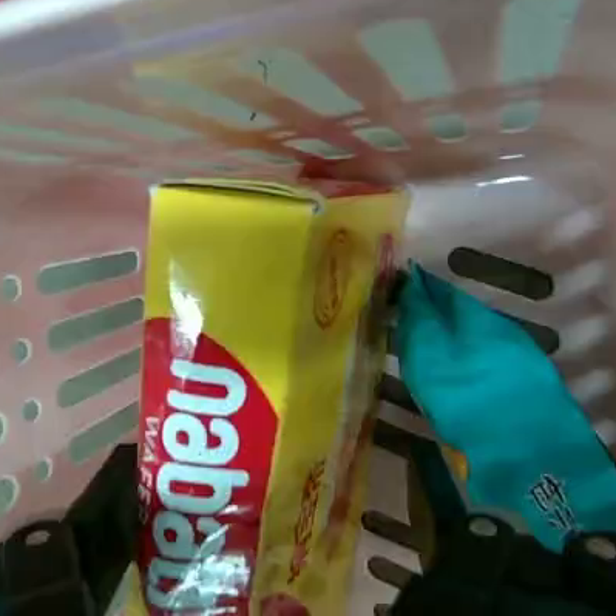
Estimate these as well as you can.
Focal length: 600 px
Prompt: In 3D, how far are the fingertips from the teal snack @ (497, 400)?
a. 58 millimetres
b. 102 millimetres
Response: a

